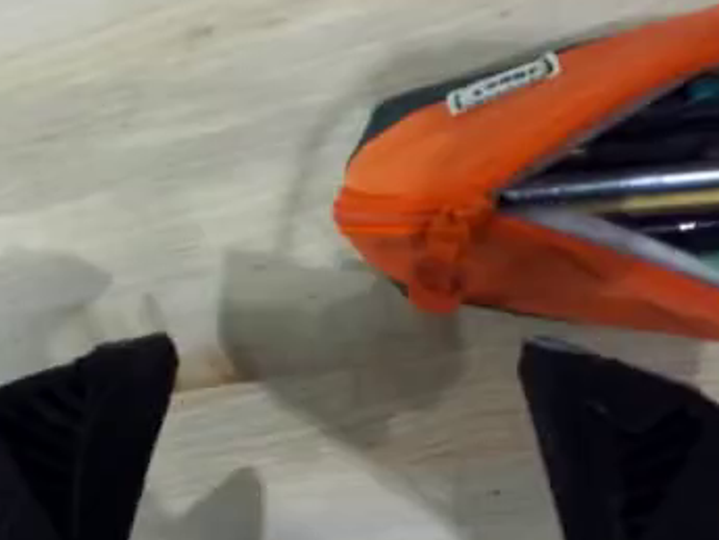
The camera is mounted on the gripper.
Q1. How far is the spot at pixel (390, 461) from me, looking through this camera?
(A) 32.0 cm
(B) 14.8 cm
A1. A

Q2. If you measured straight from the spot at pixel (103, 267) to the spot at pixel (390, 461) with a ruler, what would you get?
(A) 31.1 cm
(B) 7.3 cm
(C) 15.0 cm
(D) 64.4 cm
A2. C

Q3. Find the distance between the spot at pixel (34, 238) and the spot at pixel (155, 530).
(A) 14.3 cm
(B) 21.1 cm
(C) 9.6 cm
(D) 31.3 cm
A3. A

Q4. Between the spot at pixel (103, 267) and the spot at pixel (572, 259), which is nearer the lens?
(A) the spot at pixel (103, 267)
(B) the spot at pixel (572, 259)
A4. B

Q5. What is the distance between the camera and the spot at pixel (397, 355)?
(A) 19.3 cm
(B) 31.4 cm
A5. B

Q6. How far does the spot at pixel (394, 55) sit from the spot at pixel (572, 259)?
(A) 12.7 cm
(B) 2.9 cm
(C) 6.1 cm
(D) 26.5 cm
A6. A

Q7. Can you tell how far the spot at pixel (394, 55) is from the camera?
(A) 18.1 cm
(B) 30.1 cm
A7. B

